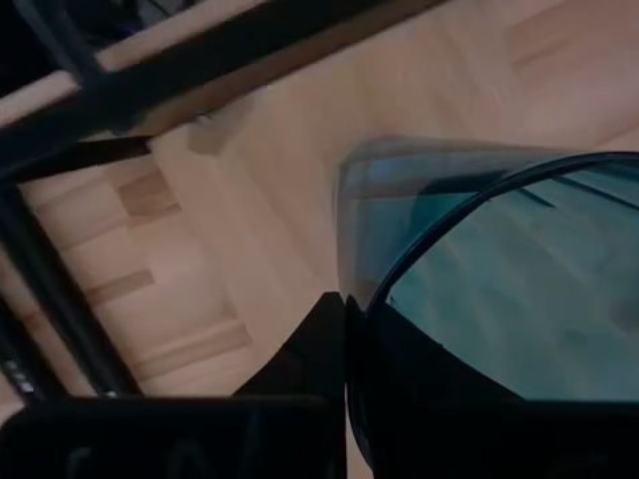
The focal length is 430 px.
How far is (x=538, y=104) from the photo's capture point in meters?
0.274

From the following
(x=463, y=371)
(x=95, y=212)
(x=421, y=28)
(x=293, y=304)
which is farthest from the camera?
(x=95, y=212)

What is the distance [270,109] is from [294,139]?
0.020 m

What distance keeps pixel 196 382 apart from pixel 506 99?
28.7 cm

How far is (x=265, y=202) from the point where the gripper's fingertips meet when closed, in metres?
0.149

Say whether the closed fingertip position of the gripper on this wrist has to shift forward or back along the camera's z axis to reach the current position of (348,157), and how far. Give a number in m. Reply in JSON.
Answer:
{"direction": "forward", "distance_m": 0.130}

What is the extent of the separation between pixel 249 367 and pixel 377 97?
0.215 m

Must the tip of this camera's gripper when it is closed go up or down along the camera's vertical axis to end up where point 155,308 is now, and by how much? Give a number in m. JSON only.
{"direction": "down", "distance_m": 0.030}

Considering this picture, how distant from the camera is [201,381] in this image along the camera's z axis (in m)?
0.329

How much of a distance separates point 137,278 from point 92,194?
65 millimetres

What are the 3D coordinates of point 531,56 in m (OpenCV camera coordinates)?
(0.130, -0.113, 0.266)

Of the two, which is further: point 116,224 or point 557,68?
point 116,224

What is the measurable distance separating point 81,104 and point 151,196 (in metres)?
0.194

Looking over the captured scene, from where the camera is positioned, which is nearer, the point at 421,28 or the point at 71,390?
the point at 421,28

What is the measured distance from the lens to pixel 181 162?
24.0 centimetres

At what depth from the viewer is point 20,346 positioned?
30.6 centimetres

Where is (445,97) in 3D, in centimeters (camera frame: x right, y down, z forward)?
(6.7, -7.6, 23.1)

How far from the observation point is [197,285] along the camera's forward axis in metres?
0.307

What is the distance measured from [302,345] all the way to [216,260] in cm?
19.0

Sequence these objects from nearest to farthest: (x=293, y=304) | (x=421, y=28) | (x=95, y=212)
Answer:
(x=421, y=28) < (x=293, y=304) < (x=95, y=212)

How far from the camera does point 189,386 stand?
33.1 centimetres

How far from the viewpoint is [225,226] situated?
0.823 feet

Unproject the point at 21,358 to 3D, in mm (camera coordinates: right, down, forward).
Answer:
(-216, 87, 306)

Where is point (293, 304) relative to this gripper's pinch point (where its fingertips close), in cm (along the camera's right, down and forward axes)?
(-2.5, 1.9, 15.4)

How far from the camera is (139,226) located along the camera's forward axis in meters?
0.295

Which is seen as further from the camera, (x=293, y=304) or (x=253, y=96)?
(x=293, y=304)

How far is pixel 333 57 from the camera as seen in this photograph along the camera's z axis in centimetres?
22.6
